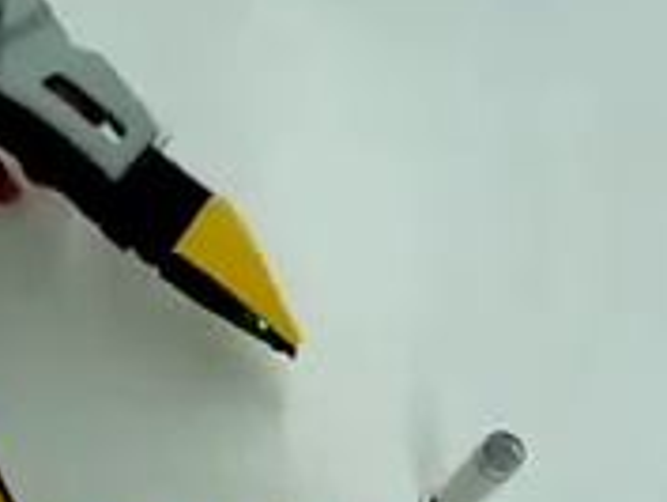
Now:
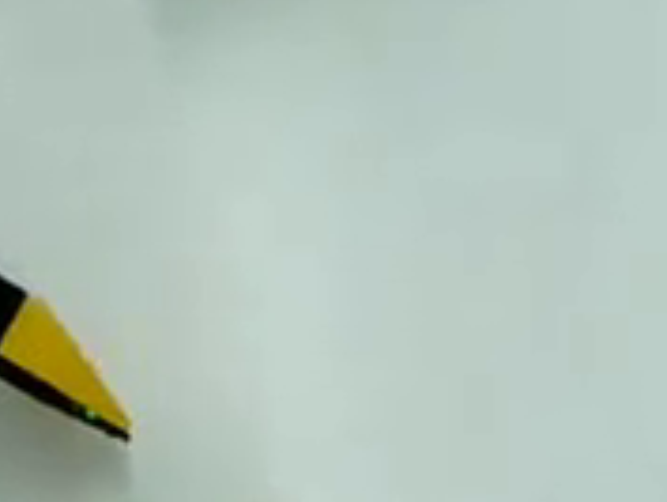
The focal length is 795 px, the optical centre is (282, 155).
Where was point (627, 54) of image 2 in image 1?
out of view
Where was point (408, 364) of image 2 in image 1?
[563, 266]
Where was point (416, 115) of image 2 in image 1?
[560, 38]
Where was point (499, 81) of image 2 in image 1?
[634, 13]
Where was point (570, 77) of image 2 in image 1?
out of view
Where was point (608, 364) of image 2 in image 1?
out of view
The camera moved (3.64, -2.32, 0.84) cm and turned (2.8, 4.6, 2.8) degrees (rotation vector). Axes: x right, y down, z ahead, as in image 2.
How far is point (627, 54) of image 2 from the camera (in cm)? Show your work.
Same point in image 1: out of view, so can't triangulate
Estimated depth ≈ 38.1 cm
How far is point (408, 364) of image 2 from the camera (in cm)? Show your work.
Same point in image 1: (563, 266)
Lens distortion: too large to triangulate
Estimated depth ≈ 26.3 cm
